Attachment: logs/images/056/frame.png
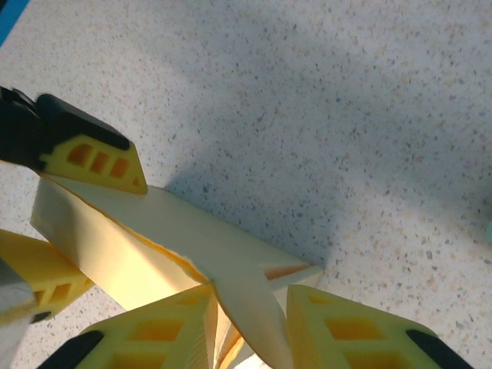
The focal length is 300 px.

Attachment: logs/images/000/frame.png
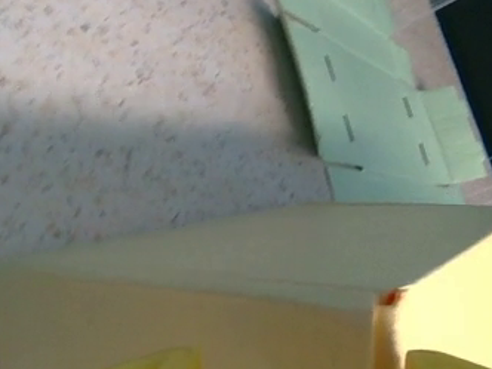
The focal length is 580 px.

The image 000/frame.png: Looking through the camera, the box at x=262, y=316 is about 10 centimetres away.
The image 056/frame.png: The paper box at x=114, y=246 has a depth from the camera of 13 centimetres.
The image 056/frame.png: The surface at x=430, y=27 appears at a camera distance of 21 centimetres.
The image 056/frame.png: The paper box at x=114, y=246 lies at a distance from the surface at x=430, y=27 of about 24 centimetres.
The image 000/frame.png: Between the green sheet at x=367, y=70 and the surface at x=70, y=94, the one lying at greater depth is the green sheet at x=367, y=70.
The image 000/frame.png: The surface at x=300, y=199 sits 30 centimetres from the camera.
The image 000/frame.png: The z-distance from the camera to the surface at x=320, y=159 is 33 centimetres.
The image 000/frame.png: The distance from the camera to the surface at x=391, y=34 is 54 centimetres.
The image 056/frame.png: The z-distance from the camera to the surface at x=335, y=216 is 21 centimetres.
